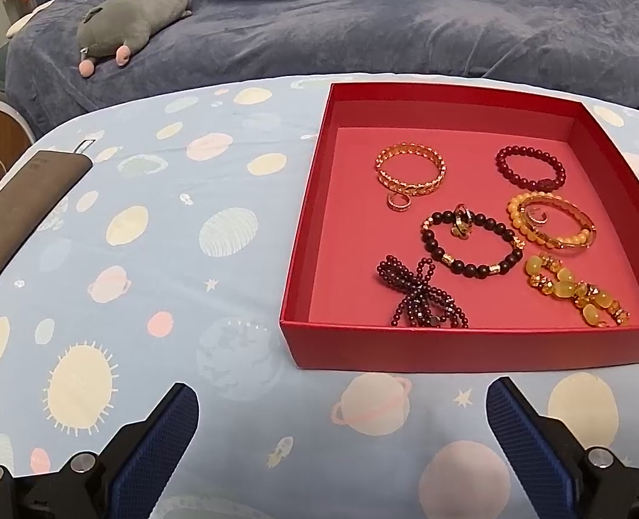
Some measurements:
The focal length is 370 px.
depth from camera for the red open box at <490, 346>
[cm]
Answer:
about 15.4 cm
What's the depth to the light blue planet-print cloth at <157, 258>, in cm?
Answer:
about 26.5 cm
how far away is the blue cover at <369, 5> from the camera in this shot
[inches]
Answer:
about 31.1 in
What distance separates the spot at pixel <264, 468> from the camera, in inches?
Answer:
about 6.5 in
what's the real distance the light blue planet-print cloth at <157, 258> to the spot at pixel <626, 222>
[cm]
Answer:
about 36.2 cm
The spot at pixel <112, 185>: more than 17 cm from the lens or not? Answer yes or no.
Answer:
yes
